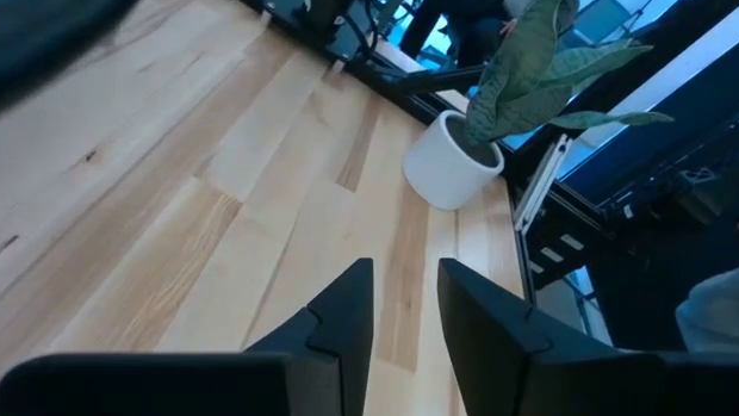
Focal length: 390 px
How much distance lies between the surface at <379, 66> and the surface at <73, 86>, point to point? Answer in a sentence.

That's roughly 36.0 cm.

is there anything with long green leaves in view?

yes, there's a leafy green plant near the edge of the table.

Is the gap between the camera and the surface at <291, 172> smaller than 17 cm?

No.

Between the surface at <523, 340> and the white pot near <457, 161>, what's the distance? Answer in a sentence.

They're about 36.0 cm apart.

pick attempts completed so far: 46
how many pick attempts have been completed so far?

46 pick attempts

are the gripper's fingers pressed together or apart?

they're apart, with a gap between them.

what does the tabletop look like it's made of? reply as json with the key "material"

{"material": "wood"}

